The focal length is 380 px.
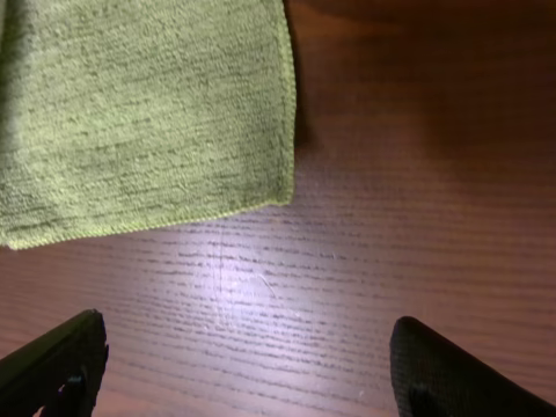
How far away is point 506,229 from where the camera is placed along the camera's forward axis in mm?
137

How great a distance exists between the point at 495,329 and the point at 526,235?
0.125ft

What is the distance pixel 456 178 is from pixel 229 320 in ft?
0.359

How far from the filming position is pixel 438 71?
0.418ft

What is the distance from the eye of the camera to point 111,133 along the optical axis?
0.503ft

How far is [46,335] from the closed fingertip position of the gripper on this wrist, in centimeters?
4.5

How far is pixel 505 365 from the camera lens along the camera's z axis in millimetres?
151

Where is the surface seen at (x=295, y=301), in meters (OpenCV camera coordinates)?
(0.007, 0.040, 0.161)

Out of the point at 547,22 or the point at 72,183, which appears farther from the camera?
the point at 72,183

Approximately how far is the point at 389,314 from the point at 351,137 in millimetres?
72

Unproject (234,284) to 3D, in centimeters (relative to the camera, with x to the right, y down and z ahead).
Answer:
(-1.9, 3.3, 16.5)

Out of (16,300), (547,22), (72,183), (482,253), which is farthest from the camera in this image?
(16,300)

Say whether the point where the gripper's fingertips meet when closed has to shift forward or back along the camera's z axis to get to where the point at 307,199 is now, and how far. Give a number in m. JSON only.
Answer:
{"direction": "forward", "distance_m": 0.053}

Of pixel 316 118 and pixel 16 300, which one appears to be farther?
pixel 16 300

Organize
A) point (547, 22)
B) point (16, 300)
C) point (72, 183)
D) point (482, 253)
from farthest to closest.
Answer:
point (16, 300)
point (72, 183)
point (482, 253)
point (547, 22)

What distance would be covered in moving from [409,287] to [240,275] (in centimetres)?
6.8

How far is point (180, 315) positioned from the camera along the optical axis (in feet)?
0.575

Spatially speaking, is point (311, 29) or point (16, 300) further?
point (16, 300)

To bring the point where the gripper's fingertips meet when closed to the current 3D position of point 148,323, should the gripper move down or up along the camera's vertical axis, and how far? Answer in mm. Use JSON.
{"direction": "down", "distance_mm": 22}

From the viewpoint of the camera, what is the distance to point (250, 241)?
0.516 ft

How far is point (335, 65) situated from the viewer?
0.132 m

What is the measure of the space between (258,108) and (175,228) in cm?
6.4

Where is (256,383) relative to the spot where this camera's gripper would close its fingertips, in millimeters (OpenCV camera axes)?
(-2, 49, 83)

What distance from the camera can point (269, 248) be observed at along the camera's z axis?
6.17 inches

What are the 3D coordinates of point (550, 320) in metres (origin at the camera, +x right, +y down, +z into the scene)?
(0.098, 0.040, 0.143)

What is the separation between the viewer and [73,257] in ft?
0.586

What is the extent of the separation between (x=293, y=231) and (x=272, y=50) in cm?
6.9
